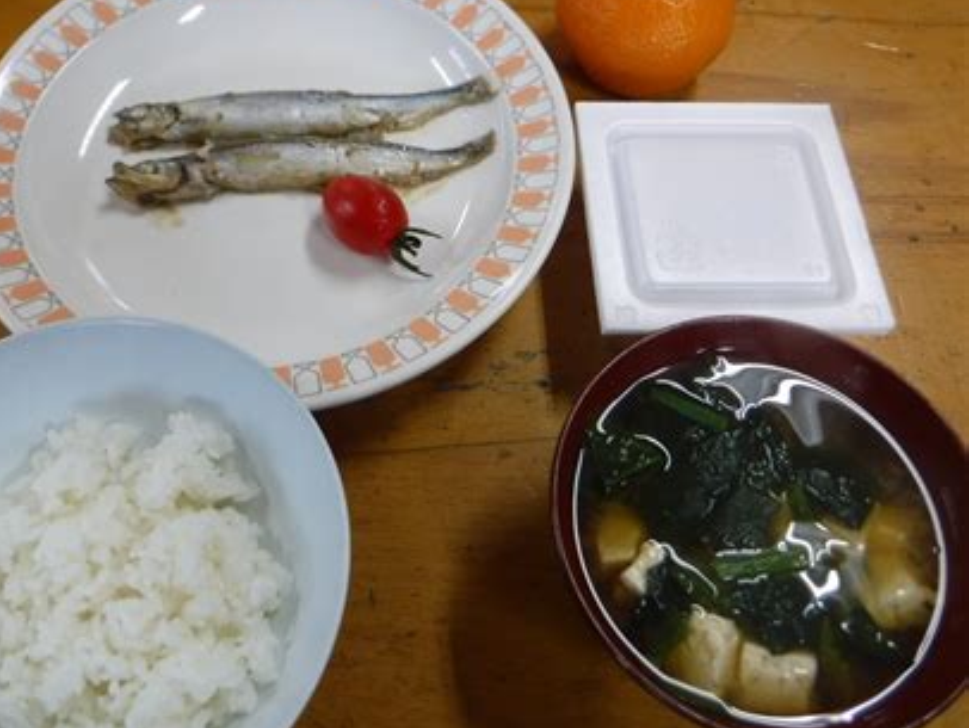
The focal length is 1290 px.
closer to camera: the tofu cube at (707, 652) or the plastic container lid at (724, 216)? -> The tofu cube, I think.
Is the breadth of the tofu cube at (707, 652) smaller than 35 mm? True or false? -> True.
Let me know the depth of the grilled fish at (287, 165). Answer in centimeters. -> That's 45.8 cm.
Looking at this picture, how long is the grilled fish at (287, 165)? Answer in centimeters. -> I'd say 13.8 cm.
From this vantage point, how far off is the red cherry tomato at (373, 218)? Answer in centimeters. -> It's 43.0 cm away.
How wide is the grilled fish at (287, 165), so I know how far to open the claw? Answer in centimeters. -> I'd estimate 1.7 cm.
